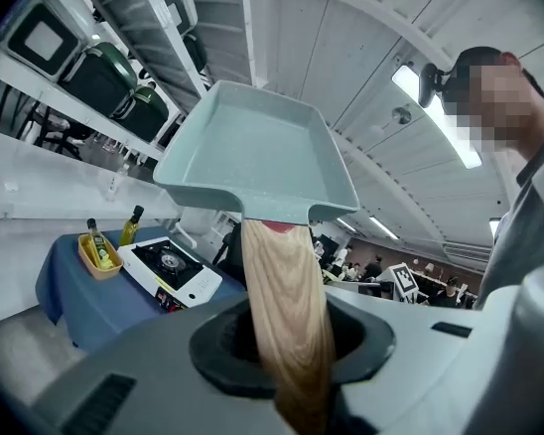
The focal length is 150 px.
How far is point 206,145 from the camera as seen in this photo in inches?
5.45

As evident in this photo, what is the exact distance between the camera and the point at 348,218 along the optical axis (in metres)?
4.674

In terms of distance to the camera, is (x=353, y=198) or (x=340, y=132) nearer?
(x=353, y=198)

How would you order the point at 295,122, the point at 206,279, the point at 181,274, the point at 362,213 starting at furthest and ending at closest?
1. the point at 362,213
2. the point at 206,279
3. the point at 181,274
4. the point at 295,122

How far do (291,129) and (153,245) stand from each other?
63.9cm

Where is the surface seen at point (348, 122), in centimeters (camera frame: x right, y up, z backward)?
(116.1, 145.4, -186.5)

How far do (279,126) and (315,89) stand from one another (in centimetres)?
234.4

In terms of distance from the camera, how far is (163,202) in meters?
1.230

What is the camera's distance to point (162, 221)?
161.1 cm

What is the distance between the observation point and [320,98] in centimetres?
177.4

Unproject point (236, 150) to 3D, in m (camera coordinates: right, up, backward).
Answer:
(-0.036, 0.067, -0.141)

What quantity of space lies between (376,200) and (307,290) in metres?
4.105

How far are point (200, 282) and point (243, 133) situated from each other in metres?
0.554

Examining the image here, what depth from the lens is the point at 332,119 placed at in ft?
6.672

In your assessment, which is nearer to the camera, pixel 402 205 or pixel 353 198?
pixel 353 198

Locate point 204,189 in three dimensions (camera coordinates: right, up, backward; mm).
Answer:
(-45, 18, -95)

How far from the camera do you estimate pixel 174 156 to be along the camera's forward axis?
10.9cm

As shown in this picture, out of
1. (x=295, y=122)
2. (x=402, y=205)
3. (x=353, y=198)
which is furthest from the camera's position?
(x=402, y=205)

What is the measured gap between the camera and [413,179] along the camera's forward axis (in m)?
1.858

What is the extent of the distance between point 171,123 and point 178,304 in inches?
160.04

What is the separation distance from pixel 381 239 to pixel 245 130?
5.732m

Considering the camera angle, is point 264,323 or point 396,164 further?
point 396,164

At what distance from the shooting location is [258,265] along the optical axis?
76 mm
